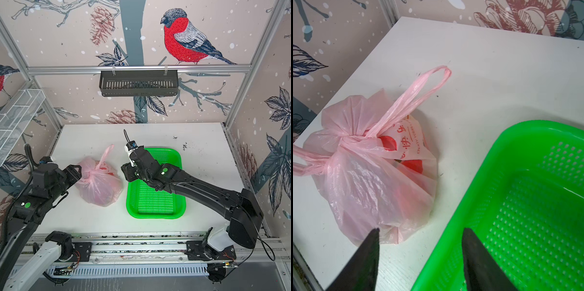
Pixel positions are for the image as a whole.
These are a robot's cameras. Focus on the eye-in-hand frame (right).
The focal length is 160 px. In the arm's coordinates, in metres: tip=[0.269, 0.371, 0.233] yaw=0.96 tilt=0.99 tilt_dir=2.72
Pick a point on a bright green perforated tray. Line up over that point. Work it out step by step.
Bright green perforated tray: at (542, 126)
Going straight down, the gripper lands at: (449, 239)
Error right in the image ≈ 0.137 m
Error up in the image ≈ 0.128 m
Image right, in the arm's axes = (cos(yaw), sin(yaw)) = (cos(0.96), sin(0.96)) = (0.574, 0.819)
Image up, in the arm's axes = (-sin(yaw), cos(yaw)) = (-0.819, 0.574)
Move = error right * image right + error up * image up = 0.137 * (0.574, 0.819) + 0.128 * (-0.819, 0.574) = (-0.026, 0.186) m
New position = tip + move = (0.269, 0.371) + (-0.026, 0.186) = (0.243, 0.557) m
Length of the move = sqrt((-0.026)^2 + 0.186^2) = 0.188 m
Lined up before moving (within 0.02 m)? 0.188 >= 0.02, so no
